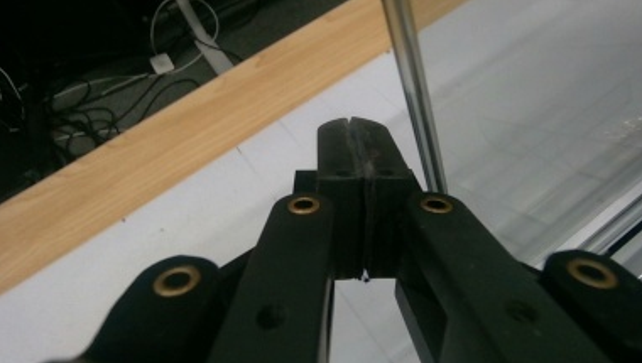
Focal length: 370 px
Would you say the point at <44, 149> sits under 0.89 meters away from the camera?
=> No.
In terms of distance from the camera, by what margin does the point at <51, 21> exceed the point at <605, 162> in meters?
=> 1.10 meters.
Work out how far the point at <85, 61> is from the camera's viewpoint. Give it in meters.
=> 1.47 meters.
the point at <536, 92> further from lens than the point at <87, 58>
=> No.
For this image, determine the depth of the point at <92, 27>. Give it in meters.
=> 1.29 meters.
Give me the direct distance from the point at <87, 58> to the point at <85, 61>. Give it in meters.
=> 0.06 meters.
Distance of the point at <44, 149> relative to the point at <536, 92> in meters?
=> 1.50 meters.
